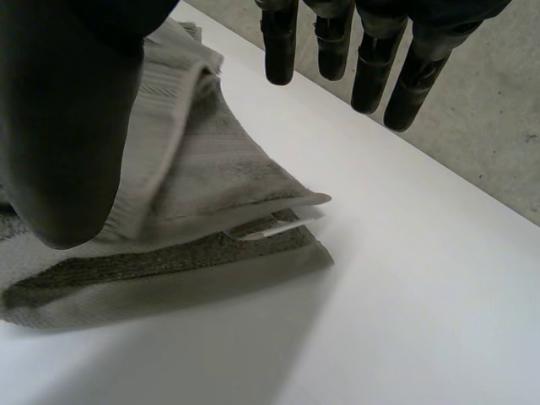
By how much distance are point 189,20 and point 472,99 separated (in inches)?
21.59

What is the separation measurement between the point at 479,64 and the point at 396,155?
7.47 inches

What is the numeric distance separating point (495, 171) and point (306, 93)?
0.35 meters

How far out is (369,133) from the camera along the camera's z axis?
0.56 m

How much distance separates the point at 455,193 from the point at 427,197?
0.255 feet

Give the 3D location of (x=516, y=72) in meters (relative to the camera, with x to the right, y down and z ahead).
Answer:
(0.378, -0.192, 0.498)

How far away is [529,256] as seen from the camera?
0.47 m

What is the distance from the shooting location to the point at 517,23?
480 mm

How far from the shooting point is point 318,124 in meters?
0.52

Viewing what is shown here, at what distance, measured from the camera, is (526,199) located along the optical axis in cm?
54.3

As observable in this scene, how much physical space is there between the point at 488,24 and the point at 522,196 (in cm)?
27.8

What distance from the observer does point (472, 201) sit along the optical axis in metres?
0.52

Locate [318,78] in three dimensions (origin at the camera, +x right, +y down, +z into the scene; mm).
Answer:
(101, -238, 653)

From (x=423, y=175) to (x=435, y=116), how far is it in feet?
0.40

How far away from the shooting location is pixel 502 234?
0.48 meters

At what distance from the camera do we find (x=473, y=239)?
45.0 centimetres

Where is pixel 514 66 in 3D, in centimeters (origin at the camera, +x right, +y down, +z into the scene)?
(37.3, -20.2, 49.7)

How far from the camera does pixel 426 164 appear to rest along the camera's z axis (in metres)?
0.56
